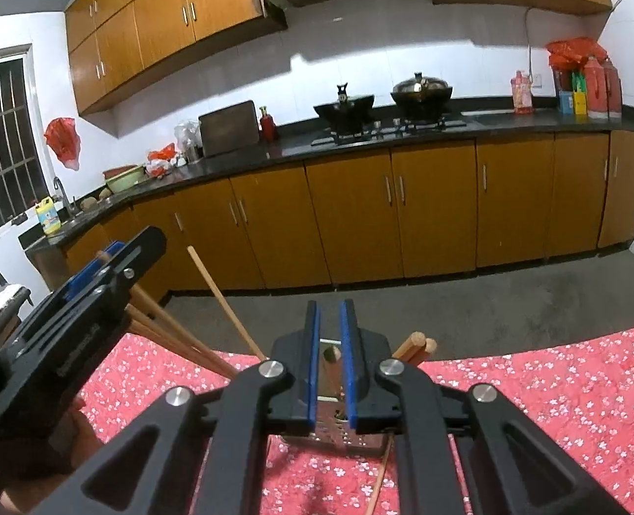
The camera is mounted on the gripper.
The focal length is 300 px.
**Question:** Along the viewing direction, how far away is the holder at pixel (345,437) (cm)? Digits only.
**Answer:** 28.3

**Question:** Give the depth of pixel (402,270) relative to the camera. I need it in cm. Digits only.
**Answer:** 149.8

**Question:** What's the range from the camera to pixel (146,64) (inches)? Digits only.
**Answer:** 52.1

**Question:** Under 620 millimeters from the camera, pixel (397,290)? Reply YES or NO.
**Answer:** NO

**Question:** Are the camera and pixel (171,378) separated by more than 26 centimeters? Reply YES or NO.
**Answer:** YES

